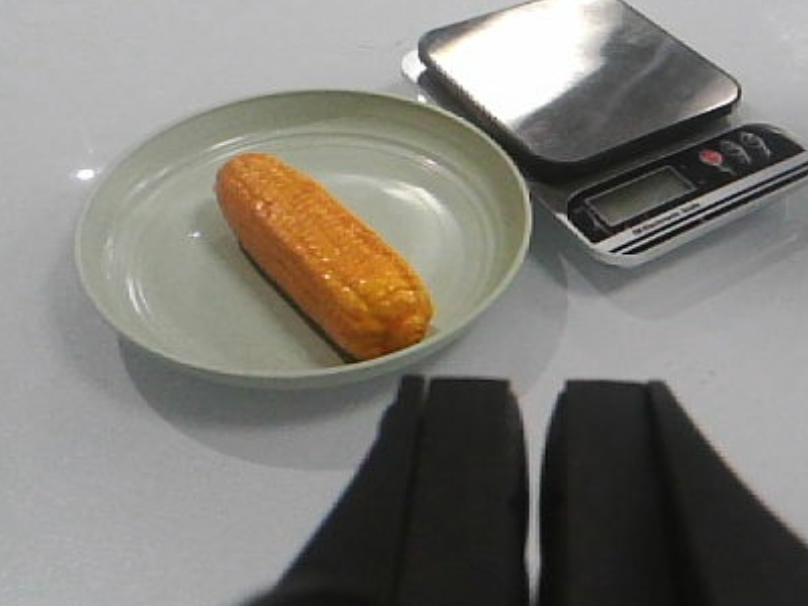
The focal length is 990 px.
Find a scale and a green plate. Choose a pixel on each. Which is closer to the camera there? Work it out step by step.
Scale: at (609, 112), depth ≈ 50.3 cm
Green plate: at (164, 271), depth ≈ 43.4 cm
Depths: 43.4 < 50.3
Closer to the camera: green plate
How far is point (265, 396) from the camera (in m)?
0.398
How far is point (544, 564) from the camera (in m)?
0.093
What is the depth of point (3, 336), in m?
0.414
